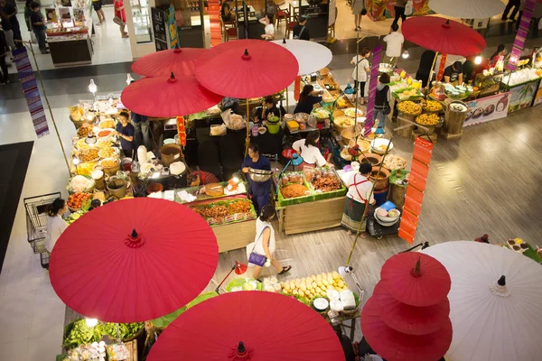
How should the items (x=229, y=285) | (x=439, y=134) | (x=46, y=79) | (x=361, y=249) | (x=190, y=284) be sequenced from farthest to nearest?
(x=46, y=79) → (x=439, y=134) → (x=361, y=249) → (x=229, y=285) → (x=190, y=284)

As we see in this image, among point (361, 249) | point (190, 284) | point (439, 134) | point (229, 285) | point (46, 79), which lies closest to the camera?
point (190, 284)

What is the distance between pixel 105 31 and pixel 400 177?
11.6 metres

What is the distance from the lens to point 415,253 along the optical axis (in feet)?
14.2

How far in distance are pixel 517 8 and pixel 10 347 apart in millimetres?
16601

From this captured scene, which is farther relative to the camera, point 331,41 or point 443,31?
point 331,41

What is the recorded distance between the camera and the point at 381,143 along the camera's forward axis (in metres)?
9.02

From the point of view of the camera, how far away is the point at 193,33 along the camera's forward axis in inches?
535

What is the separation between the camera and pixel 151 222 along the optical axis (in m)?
4.18

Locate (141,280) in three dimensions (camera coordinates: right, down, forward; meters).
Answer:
(-1.01, 0.78, 3.71)

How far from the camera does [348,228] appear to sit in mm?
7992

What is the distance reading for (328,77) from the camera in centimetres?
1116

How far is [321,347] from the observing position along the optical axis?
336cm

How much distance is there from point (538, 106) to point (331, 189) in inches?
271

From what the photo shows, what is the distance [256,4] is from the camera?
16.1 m

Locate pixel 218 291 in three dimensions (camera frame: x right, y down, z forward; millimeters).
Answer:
(-708, 1496, 6367)

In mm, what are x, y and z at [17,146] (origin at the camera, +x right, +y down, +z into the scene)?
(-5394, -721, 10109)

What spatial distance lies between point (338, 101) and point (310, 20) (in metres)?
5.57

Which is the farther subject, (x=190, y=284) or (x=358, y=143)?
(x=358, y=143)

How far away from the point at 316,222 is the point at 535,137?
5.80m

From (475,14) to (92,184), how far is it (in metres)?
7.61

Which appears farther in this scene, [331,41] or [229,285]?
[331,41]

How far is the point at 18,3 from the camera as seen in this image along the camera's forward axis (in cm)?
1745
